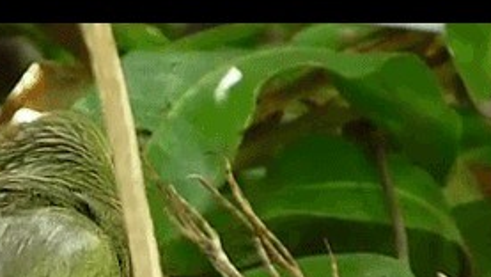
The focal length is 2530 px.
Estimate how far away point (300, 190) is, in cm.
71.7
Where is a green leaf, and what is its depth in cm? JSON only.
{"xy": [231, 91], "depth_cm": 68.7}
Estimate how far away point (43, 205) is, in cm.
60.1
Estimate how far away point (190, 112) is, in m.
0.687
